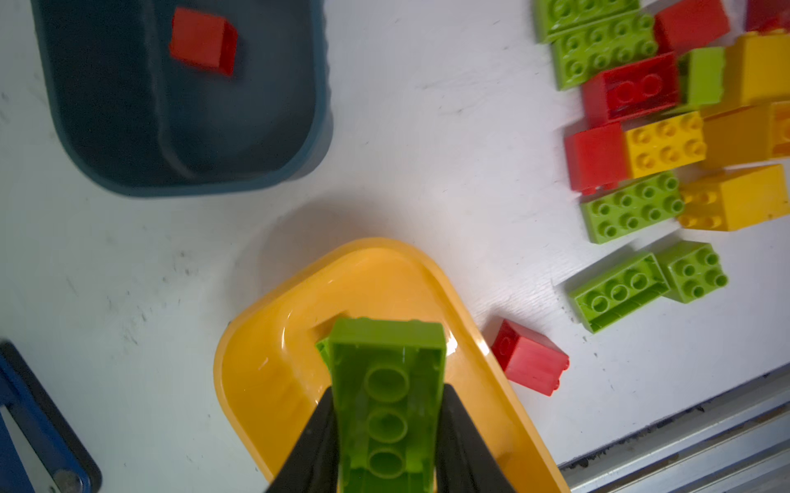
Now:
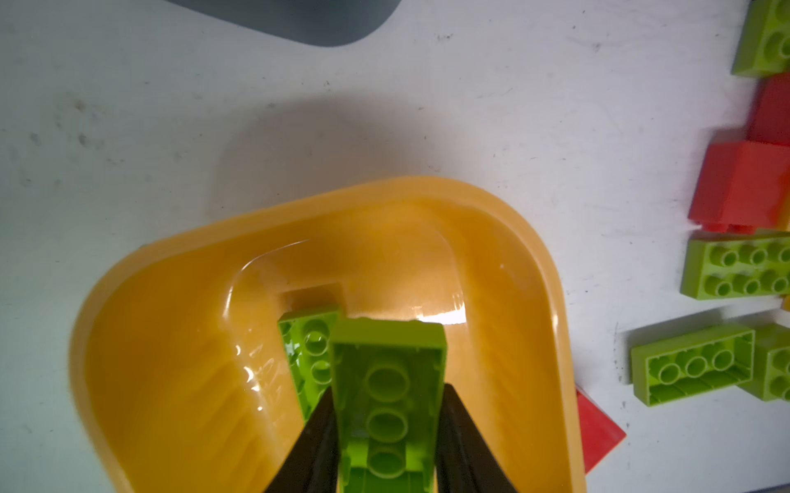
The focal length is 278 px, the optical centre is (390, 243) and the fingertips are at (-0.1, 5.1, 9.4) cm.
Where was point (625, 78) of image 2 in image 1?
[486, 121]
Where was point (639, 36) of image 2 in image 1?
[485, 95]
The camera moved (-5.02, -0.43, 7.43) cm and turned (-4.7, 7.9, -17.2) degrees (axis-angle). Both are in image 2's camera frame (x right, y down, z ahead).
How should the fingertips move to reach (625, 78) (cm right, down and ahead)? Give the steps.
Match in image 1: (486, 121)
Lens distortion: small
Corrected for the turn = (486, 121) rotated by (4.7, -7.9, 17.2) degrees = (482, 128)
Parallax in x = 482 - 625 = -143 px
Pixels from centre = 482 - 390 = 92 px
Depth = (focal length × move right - pixels from centre × move ahead) / parallax = (278 × (-5.02) - 92 × 7.43) / (-143) = (-1395.56 - 683.56) / (-143) = -2079.12 / (-143) = 14.5 cm
Right of the camera ≈ 12.3 cm
Down from the camera ≈ -8.1 cm
From the fingertips = (right, down, depth) - fingertips = (12.3, -8.1, 14.5) - (-0.1, 5.1, 9.4) = (12.4, -13.2, 5.1) cm
Would closing now pinch that exact spot? no
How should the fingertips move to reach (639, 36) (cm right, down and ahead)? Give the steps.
Match in image 1: (485, 95)
Lens distortion: small
Corrected for the turn = (485, 95) rotated by (4.7, -7.9, 17.2) degrees = (489, 102)
Parallax in x = 489 - 639 = -150 px
Pixels from centre = 489 - 390 = 99 px
Depth = (focal length × move right - pixels from centre × move ahead) / parallax = (278 × (-5.02) - 99 × 7.43) / (-150) = (-1395.56 - 735.57) / (-150) = -2131.13 / (-150) = 14.2 cm
Right of the camera ≈ 12.8 cm
Down from the camera ≈ -9.9 cm
From the fingertips = (right, down, depth) - fingertips = (12.8, -9.9, 14.2) - (-0.1, 5.1, 9.4) = (12.9, -15.0, 4.8) cm
Would closing now pinch that exact spot? no
